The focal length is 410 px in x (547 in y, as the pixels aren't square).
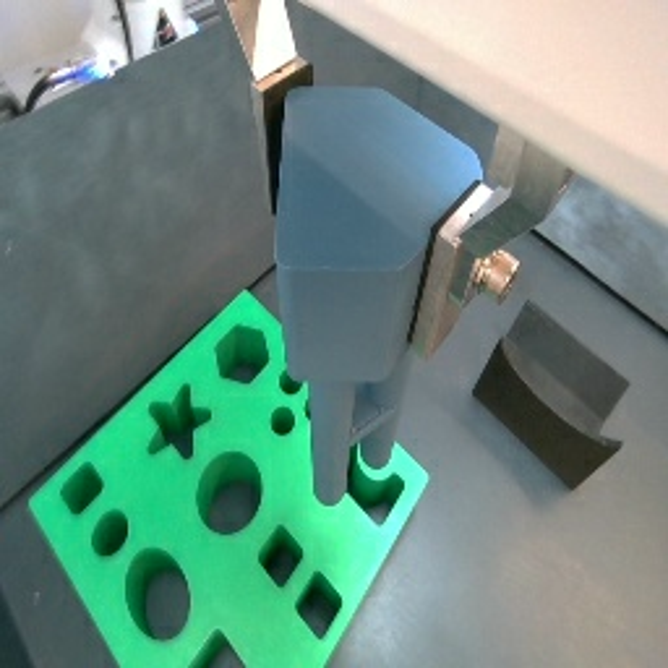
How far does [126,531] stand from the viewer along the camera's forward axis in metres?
0.349

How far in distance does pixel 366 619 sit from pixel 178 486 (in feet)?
0.589

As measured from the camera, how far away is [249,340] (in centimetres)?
42.8

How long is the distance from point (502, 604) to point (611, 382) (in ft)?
0.723

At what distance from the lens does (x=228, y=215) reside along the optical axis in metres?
0.465

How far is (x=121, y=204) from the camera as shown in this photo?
374 mm

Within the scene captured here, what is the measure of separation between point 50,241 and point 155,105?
0.136 metres

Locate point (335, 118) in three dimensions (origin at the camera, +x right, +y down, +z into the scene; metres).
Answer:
(0.003, -0.058, 0.144)

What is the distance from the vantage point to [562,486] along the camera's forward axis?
41.1 cm

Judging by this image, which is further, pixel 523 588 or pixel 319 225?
pixel 523 588

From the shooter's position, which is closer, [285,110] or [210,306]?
[285,110]

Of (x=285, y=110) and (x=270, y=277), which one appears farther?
(x=270, y=277)

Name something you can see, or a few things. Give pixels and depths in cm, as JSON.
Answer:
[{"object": "green board", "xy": [157, 536], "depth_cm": 31.8}]

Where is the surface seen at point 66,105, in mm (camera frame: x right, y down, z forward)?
(-204, -136, 317)

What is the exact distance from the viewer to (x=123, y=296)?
0.391 m

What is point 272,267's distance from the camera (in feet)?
1.706

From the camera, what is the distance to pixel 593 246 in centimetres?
52.8

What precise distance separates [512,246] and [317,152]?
0.507 metres
